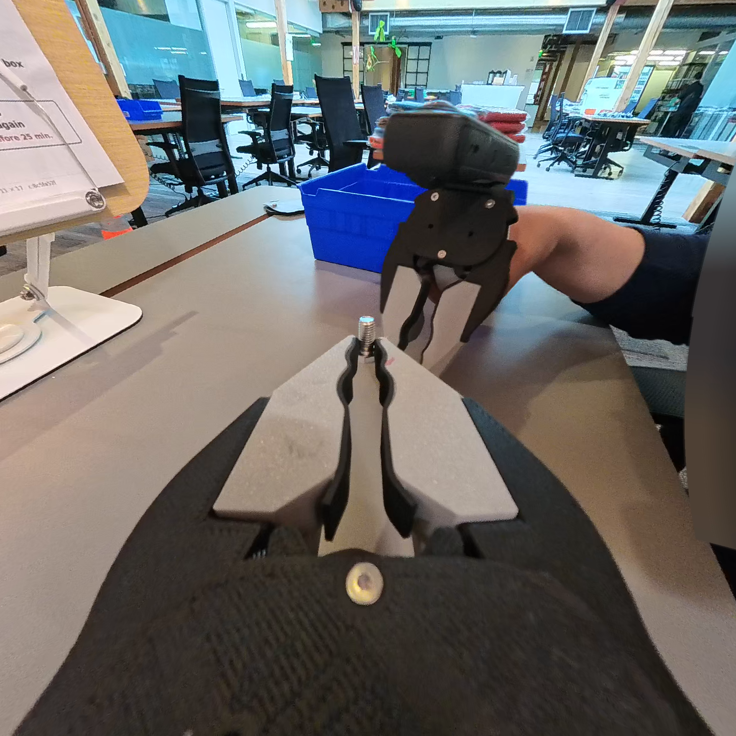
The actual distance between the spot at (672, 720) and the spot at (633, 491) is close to 22.3cm.
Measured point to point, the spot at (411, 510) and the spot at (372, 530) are 13.3cm apart.
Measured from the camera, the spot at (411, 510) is 7.0cm away.
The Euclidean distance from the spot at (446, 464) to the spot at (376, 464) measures 15.2cm.
